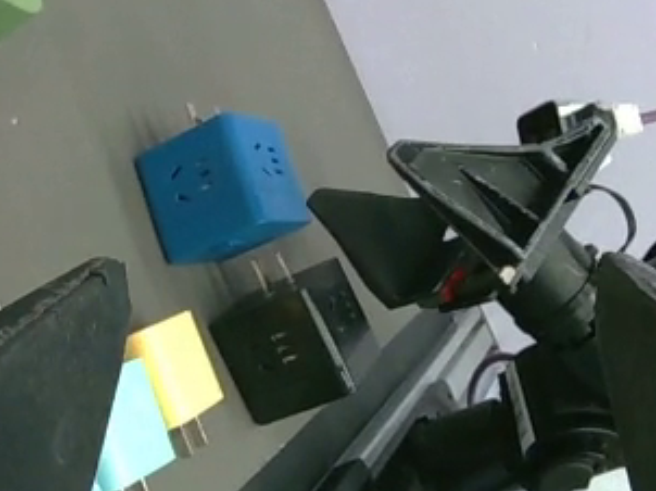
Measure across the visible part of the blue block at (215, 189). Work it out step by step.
Actual size ≈ 7.5 cm
Opposite edges: (153, 213), (290, 162)
Size in pixels = √((290 − 153)² + (213 − 162)²) = 146 px
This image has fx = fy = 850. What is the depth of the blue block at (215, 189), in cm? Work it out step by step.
Depth = focal length × actual size / size in pixels = 850 × 7.5 / 146 = 43.7 cm
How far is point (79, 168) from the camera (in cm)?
39.3
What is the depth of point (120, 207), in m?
0.411
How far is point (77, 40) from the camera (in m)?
0.434
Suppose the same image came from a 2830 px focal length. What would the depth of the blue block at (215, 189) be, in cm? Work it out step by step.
Depth = focal length × actual size / size in pixels = 2830 × 7.5 / 146 = 145.4 cm
